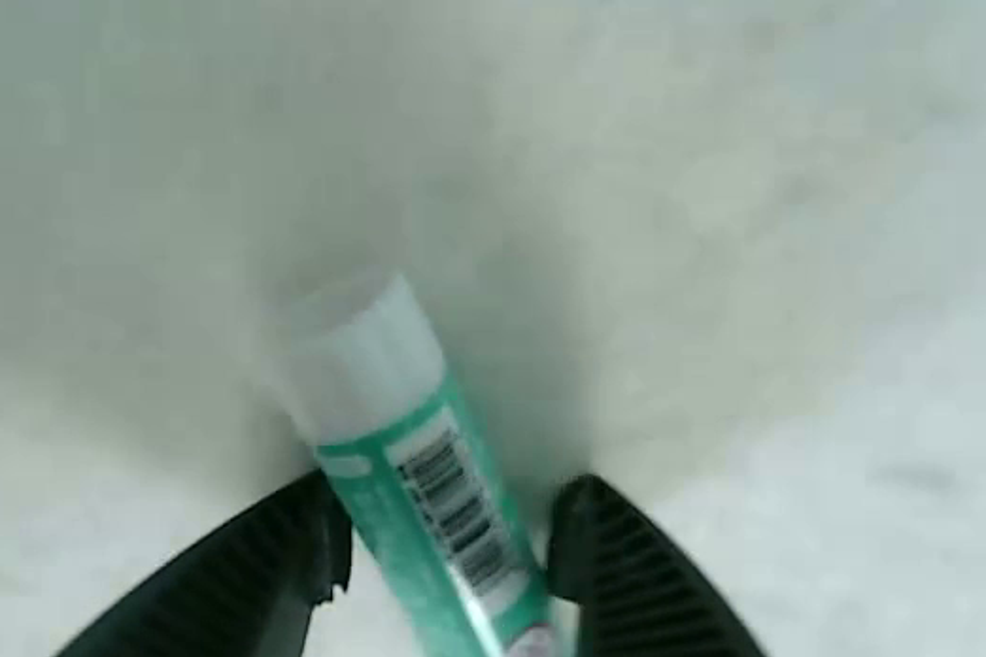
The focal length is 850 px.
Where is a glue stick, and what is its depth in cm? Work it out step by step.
Location: (410, 450)
Edges: (358, 528), (493, 461)
Size in the image = √((493 - 358)² + (528 - 461)²) = 151 px
Real size ≈ 2.3 cm
Distance = focal length × real size / size in the image = 850 × 2.3 / 151 = 12.9 cm
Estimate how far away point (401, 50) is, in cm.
11.2
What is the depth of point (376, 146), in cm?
11.7
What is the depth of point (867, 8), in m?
0.114
